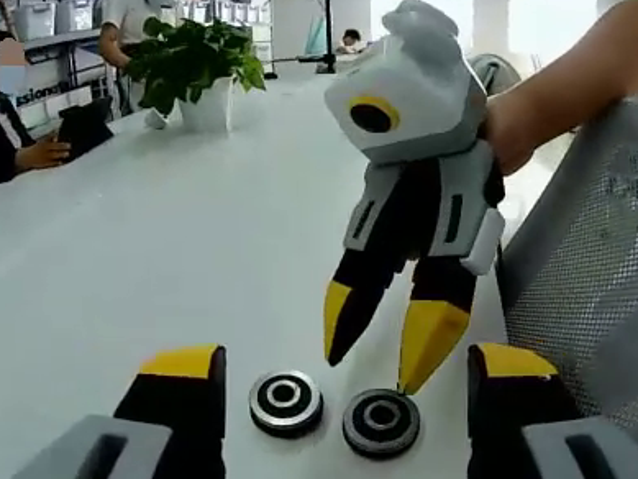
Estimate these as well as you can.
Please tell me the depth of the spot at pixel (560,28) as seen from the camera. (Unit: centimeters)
about 369.0 cm
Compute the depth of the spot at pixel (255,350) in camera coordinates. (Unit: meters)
about 0.243 m
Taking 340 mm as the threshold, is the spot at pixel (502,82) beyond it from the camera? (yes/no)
yes
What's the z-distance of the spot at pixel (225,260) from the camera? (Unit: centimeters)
about 34.1 cm
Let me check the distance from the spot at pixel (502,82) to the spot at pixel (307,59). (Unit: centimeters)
about 146.3 cm
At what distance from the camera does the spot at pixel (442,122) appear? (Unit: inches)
about 6.2 in
